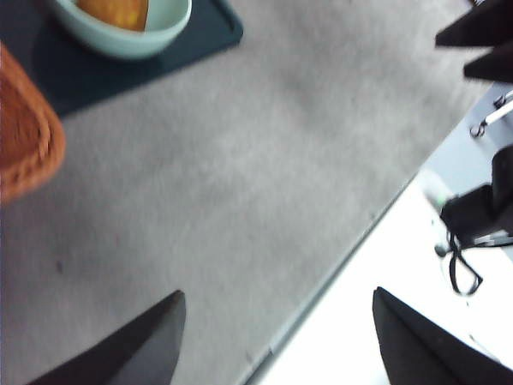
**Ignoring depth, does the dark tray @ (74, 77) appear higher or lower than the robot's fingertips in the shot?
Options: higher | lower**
higher

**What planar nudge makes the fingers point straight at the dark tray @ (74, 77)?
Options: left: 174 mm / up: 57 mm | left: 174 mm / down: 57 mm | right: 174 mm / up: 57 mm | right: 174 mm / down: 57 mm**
left: 174 mm / up: 57 mm

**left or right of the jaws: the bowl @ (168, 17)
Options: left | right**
left

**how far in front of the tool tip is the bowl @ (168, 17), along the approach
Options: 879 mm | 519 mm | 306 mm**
306 mm

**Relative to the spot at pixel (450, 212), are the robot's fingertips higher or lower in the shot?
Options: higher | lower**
lower

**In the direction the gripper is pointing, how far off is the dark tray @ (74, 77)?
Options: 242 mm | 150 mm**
242 mm

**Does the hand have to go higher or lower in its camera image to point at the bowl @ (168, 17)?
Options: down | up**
up

